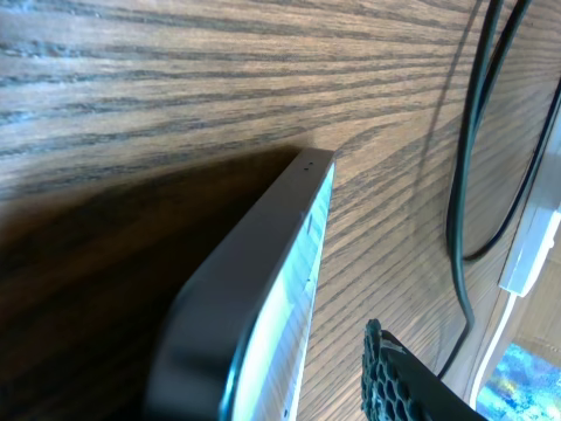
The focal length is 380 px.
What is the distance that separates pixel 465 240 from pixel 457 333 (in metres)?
0.124

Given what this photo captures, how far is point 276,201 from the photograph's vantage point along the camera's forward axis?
73 mm

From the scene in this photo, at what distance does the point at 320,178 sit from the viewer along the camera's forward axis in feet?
0.269

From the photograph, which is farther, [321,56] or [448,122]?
[448,122]

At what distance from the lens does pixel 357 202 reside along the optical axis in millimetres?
122

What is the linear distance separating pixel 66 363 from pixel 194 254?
30 millimetres

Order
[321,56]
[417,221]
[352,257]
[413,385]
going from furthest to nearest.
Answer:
1. [417,221]
2. [352,257]
3. [321,56]
4. [413,385]

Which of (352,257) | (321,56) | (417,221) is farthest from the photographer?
(417,221)

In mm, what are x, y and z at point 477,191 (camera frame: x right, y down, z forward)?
(115, -11, 216)

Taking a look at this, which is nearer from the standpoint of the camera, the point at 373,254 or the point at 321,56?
the point at 321,56

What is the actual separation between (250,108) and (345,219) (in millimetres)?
55

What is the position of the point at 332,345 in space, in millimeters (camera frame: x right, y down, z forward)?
(20, 53, 147)

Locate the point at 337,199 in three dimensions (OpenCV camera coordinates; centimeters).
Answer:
(1.7, -0.3, 11.4)

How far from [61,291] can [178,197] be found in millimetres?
25

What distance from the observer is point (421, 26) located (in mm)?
113

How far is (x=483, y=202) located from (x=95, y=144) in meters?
0.233

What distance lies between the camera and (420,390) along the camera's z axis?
0.062 m

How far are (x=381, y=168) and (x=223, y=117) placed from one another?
0.223 feet

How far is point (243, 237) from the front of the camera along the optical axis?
0.063m

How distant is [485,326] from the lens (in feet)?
1.395

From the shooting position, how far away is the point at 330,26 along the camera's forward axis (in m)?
0.087

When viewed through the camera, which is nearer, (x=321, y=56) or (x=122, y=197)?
(x=122, y=197)

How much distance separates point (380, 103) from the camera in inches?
4.43
